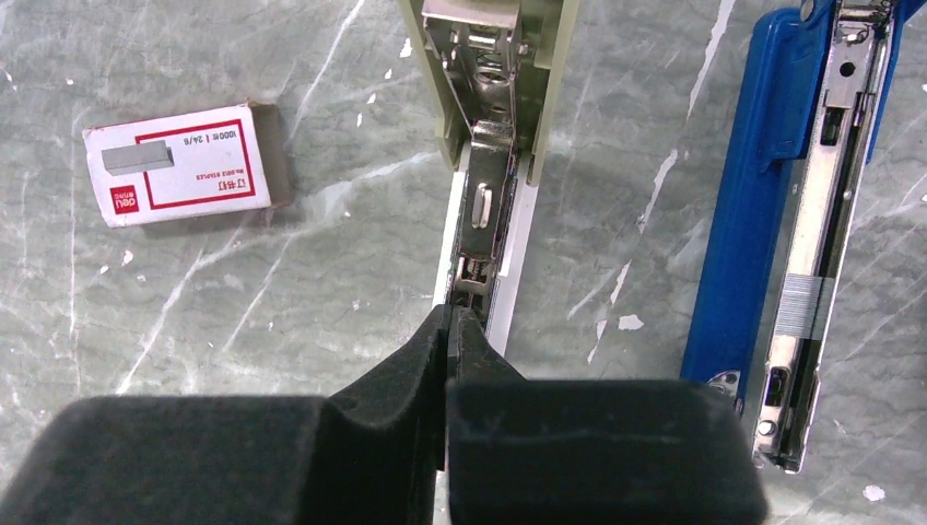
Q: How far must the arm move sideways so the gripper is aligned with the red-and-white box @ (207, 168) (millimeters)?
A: It comes to 90 mm to the left.
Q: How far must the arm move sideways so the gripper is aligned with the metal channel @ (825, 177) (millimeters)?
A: It comes to 107 mm to the right.
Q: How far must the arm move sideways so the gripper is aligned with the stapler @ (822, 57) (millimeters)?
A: It comes to 102 mm to the right.
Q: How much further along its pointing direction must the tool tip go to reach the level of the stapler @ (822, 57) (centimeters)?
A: Something like 4.5 cm.
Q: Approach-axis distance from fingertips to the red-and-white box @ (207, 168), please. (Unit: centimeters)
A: 5.2 cm or so.
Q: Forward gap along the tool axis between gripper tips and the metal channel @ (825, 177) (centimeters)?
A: Approx. 2.3 cm.
